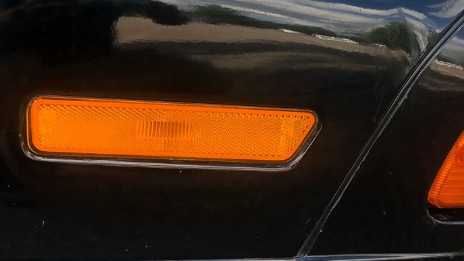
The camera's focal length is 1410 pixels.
The overall length of the amber side marker light at pixel (166, 129) works out to 205 mm.
